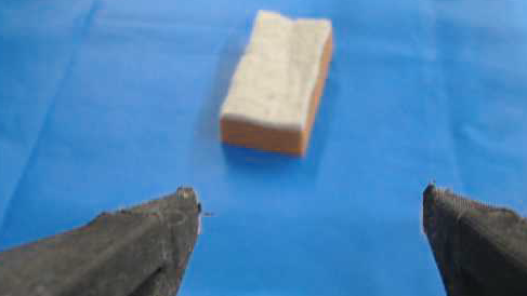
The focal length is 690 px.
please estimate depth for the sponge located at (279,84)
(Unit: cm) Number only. 45.3
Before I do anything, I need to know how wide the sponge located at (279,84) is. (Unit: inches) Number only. 2.4
